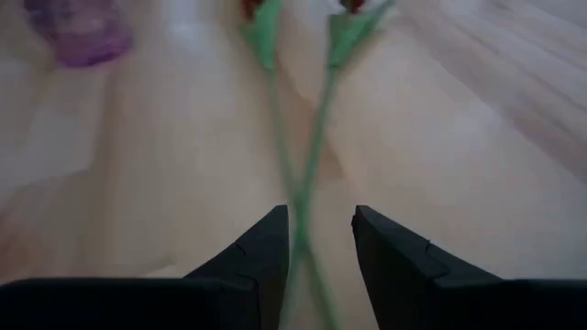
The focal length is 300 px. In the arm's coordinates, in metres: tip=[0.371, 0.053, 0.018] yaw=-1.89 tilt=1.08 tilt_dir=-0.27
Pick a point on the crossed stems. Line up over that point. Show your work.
Crossed stems: pixel (302, 213)
Going straight down, the gripper lands at: (326, 253)
Error right in the image ≈ -0.010 m
Error up in the image ≈ 0.021 m
Image right, in the arm's axes = (cos(yaw), sin(yaw)) = (cos(-1.89), sin(-1.89)) = (-0.314, -0.949)
Image up, in the arm's axes = (-sin(yaw), cos(yaw)) = (0.949, -0.314)
Move = error right * image right + error up * image up = -0.010 * (-0.314, -0.949) + 0.021 * (0.949, -0.314) = (0.023, 0.003) m
Target = tip + move = (0.371, 0.053) + (0.023, 0.003) = (0.394, 0.056) m
Length of the move = sqrt(0.023^2 + 0.003^2) = 0.023 m
Lined up before the move (within 0.02 m)? 0.023 >= 0.02, so no
